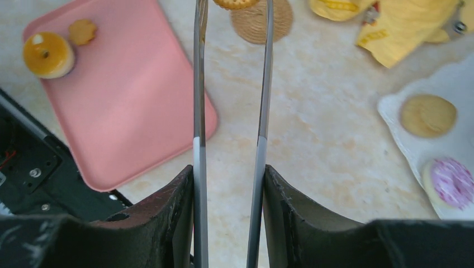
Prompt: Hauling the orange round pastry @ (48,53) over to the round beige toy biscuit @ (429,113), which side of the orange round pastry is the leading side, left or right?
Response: right

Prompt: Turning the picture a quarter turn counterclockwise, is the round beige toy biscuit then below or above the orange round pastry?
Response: above

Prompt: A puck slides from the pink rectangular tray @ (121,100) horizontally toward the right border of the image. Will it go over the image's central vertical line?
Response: yes

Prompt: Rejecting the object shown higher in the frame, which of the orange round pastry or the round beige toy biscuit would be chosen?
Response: the round beige toy biscuit

